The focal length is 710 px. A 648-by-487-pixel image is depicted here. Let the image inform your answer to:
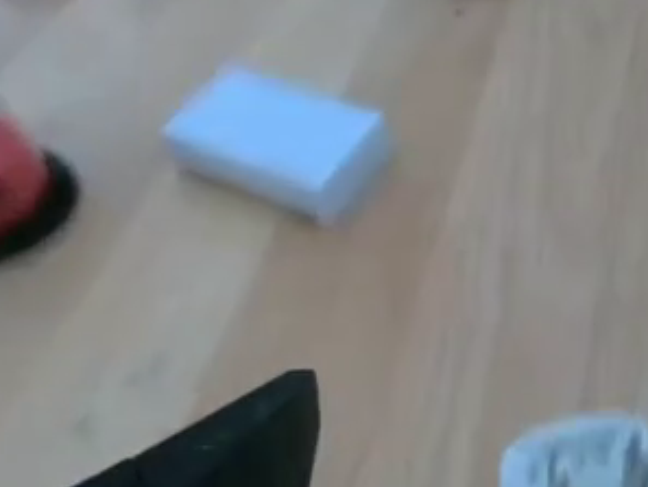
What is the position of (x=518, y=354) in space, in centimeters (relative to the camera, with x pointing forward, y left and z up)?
(16.3, -4.6, -2.7)

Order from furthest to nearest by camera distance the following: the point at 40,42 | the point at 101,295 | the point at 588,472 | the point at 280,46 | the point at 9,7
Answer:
the point at 9,7 > the point at 40,42 > the point at 280,46 > the point at 101,295 > the point at 588,472

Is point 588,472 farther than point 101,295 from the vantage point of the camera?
No

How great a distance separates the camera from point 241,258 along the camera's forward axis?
20.5 centimetres

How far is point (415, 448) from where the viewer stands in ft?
0.51

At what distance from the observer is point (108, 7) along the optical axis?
1.035 feet

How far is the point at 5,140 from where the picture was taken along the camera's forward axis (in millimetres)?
217

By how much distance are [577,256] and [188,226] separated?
0.370ft

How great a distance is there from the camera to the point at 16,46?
1.015 feet

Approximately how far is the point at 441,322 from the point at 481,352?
14 mm

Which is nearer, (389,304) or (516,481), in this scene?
(516,481)

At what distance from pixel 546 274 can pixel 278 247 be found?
0.07 metres

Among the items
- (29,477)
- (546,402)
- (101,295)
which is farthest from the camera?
(101,295)

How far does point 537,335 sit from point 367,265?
0.166ft

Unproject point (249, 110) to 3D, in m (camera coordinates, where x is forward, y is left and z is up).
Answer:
(0.221, 0.021, 0.040)

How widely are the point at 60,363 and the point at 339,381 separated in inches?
2.94

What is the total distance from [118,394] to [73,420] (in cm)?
1.2

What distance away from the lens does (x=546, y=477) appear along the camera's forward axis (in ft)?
0.36

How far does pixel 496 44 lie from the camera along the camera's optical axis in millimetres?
243

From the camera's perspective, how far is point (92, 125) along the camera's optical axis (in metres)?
0.26

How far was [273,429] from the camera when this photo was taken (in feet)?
0.29

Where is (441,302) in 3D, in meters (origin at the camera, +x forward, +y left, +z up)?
(0.179, -0.030, -0.015)

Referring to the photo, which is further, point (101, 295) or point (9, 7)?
point (9, 7)
